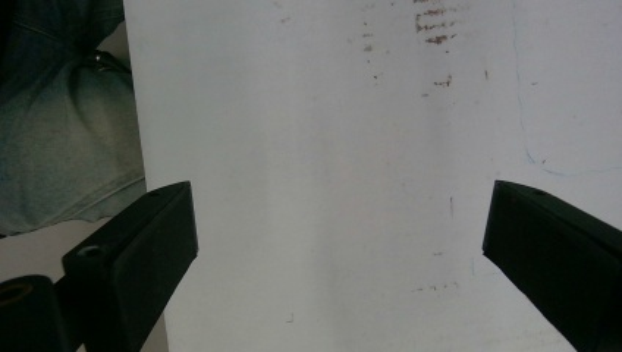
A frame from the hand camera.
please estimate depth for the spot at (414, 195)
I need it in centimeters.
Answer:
25.4 centimeters
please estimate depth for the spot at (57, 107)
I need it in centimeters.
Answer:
35.2 centimeters
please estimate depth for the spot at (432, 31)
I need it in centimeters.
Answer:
24.8 centimeters
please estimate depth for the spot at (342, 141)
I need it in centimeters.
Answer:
25.1 centimeters
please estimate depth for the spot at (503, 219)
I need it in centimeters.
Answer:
8.8 centimeters
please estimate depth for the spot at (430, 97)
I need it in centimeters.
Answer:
25.0 centimeters
